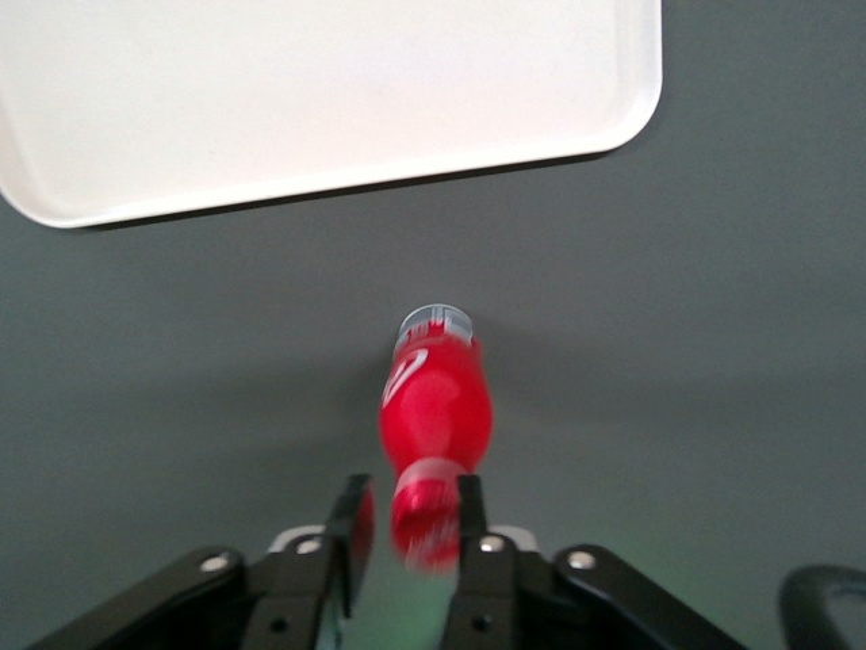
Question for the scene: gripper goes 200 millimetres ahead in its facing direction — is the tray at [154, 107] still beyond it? no
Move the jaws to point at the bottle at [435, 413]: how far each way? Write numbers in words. right eight millimetres and up ten millimetres
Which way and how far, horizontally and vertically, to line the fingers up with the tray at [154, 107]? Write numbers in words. left one hundred fifty-three millimetres and up one hundred fifty-eight millimetres
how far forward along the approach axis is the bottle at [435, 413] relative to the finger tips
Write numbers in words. fifty-eight millimetres
